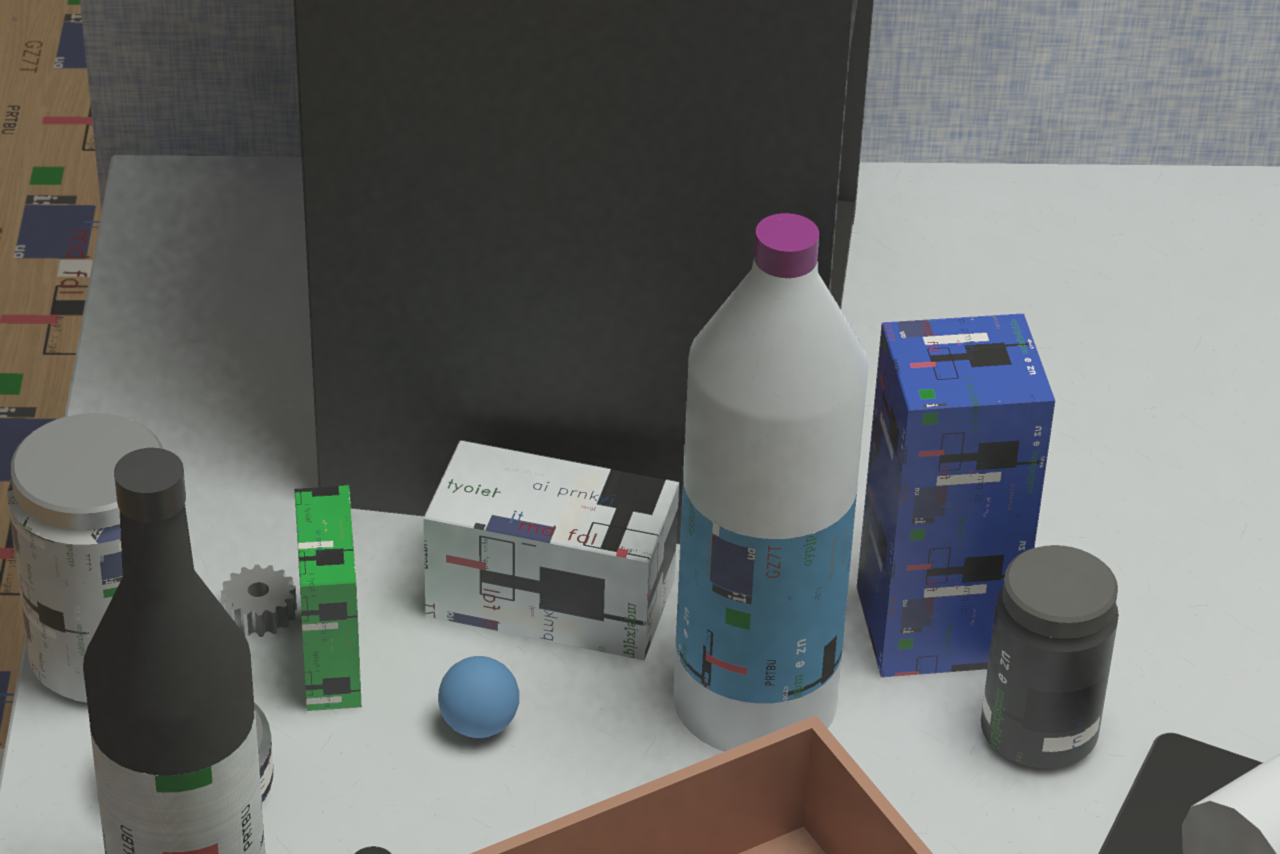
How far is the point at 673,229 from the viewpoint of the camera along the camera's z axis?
1.68 m

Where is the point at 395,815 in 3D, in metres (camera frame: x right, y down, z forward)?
(-0.125, 0.199, 1.661)

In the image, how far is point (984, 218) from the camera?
6.781 ft

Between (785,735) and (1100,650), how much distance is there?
0.562 ft

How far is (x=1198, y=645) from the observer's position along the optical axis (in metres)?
1.77

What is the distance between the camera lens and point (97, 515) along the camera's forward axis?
162.8 cm

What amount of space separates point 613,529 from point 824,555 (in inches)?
5.87

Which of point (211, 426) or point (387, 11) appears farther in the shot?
point (211, 426)

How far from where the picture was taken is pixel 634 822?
1.58 m

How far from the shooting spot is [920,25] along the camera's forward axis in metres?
2.04

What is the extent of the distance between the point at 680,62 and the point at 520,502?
0.27 meters

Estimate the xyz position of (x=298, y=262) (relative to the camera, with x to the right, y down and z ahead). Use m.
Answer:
(-0.212, -0.102, 2.013)

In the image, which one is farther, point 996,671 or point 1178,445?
point 1178,445

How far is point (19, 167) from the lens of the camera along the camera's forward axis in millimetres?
3448

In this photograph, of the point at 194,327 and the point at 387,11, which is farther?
the point at 194,327

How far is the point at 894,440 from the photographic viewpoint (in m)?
1.66

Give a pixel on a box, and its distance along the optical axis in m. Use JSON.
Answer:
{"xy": [949, 486], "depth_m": 1.661}

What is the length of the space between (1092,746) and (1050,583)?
0.11 m
